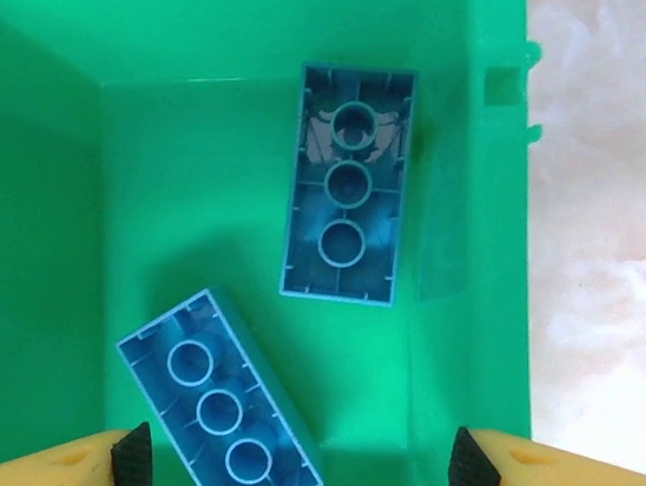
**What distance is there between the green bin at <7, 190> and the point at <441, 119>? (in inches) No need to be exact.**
Roughly 4 in.

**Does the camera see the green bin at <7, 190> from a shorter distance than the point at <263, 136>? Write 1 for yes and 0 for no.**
1

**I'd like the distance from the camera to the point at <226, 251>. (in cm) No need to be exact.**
About 17 cm.

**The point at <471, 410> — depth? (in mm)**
Depth: 99 mm.

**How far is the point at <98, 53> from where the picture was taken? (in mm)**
Close to 145 mm.

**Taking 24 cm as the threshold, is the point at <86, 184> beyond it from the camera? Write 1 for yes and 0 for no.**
0

